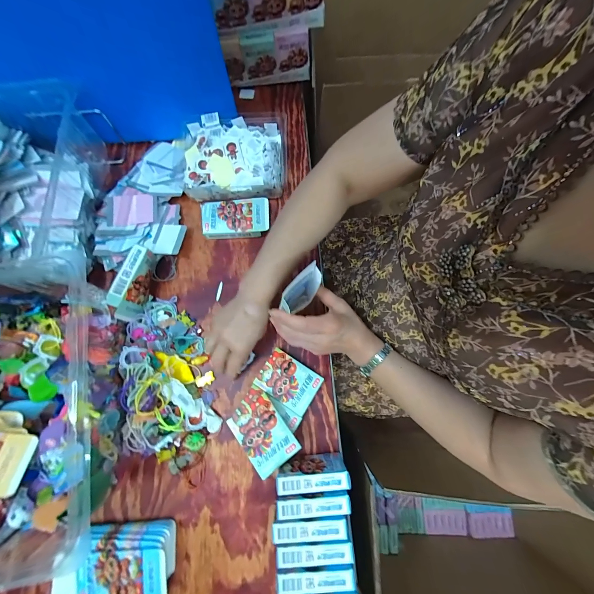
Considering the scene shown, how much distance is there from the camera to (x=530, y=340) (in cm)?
18.9

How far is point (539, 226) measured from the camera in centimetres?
18.4

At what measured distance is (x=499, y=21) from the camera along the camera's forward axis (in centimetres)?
17.3

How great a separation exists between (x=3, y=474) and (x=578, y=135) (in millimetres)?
595

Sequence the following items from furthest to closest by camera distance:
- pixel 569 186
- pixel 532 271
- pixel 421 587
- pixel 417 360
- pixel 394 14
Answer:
pixel 394 14, pixel 421 587, pixel 417 360, pixel 532 271, pixel 569 186

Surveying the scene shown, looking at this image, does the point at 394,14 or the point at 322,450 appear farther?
the point at 394,14

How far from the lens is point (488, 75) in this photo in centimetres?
18.8

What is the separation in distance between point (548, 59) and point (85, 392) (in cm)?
55.1

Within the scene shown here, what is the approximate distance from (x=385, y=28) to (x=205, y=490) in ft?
4.880

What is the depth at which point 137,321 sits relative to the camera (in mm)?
455

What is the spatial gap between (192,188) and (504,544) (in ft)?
3.867

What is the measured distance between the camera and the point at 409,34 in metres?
1.072

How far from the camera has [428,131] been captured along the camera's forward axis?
0.788 feet

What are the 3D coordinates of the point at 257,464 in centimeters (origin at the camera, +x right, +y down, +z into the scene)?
(-5.3, 22.9, 36.6)

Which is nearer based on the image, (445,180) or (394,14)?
(445,180)

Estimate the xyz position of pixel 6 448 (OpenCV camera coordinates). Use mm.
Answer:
(-337, 176, 311)

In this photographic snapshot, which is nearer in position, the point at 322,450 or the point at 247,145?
the point at 322,450

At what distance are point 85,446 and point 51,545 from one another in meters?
0.100

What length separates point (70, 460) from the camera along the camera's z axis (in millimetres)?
322

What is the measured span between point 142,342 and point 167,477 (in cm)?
21.1

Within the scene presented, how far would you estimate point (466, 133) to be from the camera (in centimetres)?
21.1

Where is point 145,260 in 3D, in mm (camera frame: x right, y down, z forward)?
(-249, -60, 440)

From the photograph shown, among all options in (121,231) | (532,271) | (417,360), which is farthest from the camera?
(121,231)
